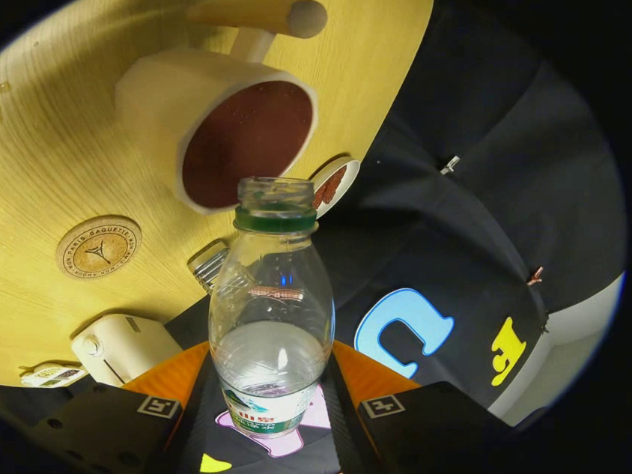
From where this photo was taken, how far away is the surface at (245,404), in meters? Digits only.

0.094

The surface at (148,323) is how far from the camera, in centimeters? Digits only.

31.7

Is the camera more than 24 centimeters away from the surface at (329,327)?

no

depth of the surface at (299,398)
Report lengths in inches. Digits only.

3.9

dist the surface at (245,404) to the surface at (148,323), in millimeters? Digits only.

337

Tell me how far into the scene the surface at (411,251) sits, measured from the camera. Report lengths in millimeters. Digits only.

774

